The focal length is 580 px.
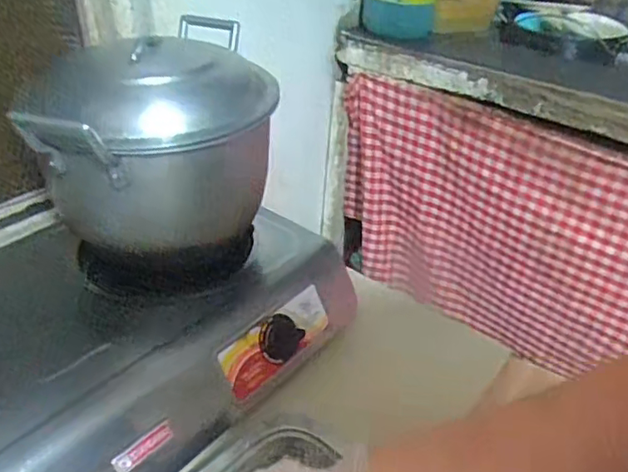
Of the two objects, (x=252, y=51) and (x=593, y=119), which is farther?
(x=252, y=51)

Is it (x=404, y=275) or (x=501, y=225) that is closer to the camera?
(x=501, y=225)

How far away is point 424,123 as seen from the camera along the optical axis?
1217mm

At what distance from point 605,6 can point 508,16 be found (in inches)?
10.00

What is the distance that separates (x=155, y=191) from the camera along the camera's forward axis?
59.2 cm

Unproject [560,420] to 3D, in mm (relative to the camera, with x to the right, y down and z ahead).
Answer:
(151, 113, 355)

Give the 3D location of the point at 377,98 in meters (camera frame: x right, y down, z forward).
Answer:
(0.138, -0.300, 1.261)

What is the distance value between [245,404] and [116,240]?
0.237 metres

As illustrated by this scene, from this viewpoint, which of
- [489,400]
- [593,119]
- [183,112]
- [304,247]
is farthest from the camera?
[593,119]

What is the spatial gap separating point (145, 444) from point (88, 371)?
0.339 feet

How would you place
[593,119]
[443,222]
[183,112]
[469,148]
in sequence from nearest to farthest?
[183,112], [593,119], [469,148], [443,222]

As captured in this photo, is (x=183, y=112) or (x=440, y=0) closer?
(x=183, y=112)

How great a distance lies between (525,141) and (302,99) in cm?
52.4

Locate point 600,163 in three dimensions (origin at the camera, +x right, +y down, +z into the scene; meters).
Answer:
(0.513, -0.130, 1.034)

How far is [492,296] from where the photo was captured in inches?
52.11

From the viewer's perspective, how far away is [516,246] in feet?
3.977

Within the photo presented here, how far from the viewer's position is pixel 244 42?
1.391 m

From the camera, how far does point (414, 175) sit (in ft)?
4.281

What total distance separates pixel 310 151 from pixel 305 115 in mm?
95

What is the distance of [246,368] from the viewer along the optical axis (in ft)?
2.234

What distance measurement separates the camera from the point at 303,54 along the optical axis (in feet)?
4.336

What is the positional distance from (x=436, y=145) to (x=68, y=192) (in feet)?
2.716

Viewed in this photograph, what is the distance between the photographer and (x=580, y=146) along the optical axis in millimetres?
1042
